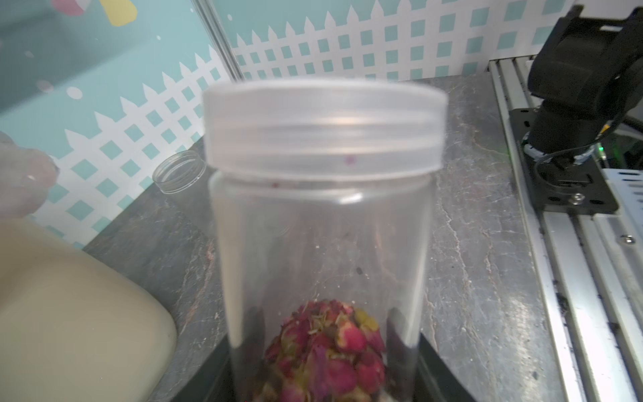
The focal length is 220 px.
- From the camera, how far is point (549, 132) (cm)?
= 27.2
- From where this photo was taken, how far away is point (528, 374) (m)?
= 0.180
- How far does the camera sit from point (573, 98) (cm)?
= 23.0
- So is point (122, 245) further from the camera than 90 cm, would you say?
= No
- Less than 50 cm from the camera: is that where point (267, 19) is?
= No
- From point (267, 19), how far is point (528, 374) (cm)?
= 80.4
